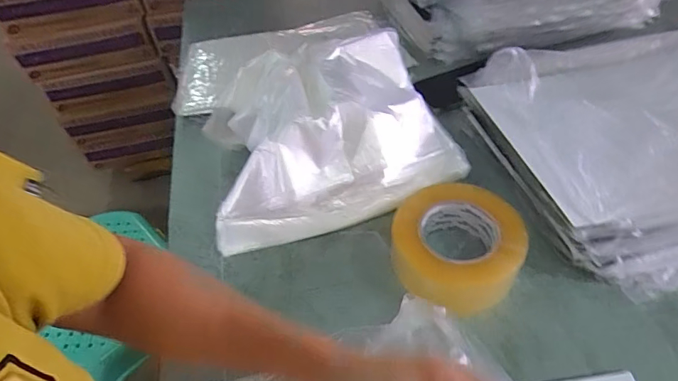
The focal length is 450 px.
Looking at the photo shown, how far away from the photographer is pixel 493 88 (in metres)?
0.637

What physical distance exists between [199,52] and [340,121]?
19.20 inches

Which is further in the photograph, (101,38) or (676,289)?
(101,38)

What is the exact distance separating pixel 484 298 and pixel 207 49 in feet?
2.249

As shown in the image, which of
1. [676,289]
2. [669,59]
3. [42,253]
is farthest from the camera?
[669,59]

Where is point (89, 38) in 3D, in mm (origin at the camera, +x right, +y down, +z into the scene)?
(-883, -538, 1582)

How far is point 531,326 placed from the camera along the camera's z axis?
44.2 centimetres

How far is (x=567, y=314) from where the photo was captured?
17.70 inches

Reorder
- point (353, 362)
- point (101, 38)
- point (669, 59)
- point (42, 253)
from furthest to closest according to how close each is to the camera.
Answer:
point (101, 38) → point (669, 59) → point (353, 362) → point (42, 253)

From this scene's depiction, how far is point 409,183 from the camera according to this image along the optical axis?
1.763ft

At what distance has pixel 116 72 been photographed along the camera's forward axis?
164.6 cm

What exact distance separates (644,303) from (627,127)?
230 mm

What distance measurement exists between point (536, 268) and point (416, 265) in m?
0.135

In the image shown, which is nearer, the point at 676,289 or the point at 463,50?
the point at 676,289

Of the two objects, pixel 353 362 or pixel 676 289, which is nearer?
pixel 353 362

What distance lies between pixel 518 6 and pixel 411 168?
35.0 cm

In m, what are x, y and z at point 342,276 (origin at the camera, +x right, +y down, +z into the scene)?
(0.004, 0.095, 0.494)

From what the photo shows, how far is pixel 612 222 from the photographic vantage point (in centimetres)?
45.2

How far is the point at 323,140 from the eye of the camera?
485mm

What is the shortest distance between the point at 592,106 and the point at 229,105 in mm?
479

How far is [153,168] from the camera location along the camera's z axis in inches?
75.34

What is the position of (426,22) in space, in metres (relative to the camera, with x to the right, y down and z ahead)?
(0.160, -0.306, 0.812)

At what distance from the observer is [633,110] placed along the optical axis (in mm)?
580
